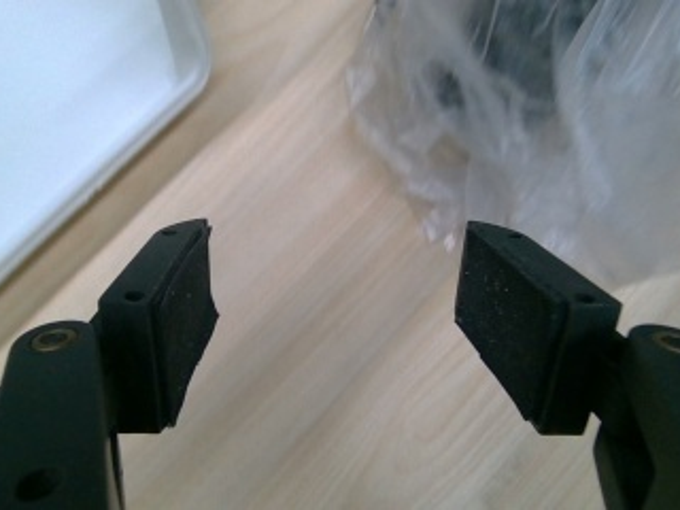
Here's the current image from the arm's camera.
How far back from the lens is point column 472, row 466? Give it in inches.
roughly 7.2 in

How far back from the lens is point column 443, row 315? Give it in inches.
roughly 7.7 in

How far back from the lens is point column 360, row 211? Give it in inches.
roughly 8.1 in

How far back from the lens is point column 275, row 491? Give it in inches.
roughly 6.9 in

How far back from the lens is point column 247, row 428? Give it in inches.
roughly 7.1 in

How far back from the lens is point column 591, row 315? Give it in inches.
roughly 3.0 in

